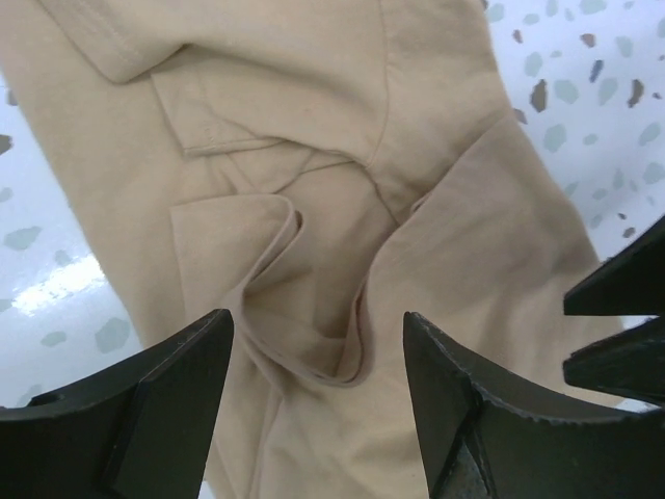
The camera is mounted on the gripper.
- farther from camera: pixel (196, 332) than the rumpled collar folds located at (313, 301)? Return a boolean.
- False
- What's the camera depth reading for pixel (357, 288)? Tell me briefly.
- Approximately 22.8 centimeters.
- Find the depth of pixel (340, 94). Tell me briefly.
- Pixel (340, 94) sits about 22.6 centimeters away.
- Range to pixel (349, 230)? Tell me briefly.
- About 23.0 centimeters.
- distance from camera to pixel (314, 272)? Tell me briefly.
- That's 22.6 centimeters.
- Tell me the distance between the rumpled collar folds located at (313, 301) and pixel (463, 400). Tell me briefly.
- Around 15.0 centimeters, point to point.
